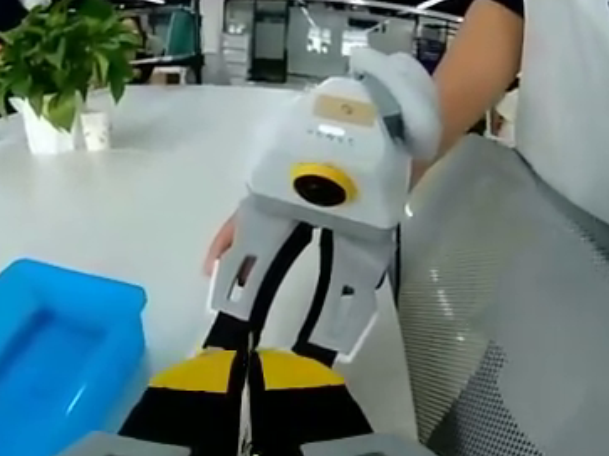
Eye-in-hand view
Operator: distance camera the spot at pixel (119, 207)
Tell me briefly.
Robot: 41.8 centimeters or so.
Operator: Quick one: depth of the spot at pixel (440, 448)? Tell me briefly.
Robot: Roughly 19.8 centimeters from the viewpoint.
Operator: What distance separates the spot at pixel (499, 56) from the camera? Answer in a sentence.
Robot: The camera is 24.8 centimeters from the spot at pixel (499, 56).
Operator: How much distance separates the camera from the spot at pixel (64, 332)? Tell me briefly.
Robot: Somewhere near 22.1 centimeters.
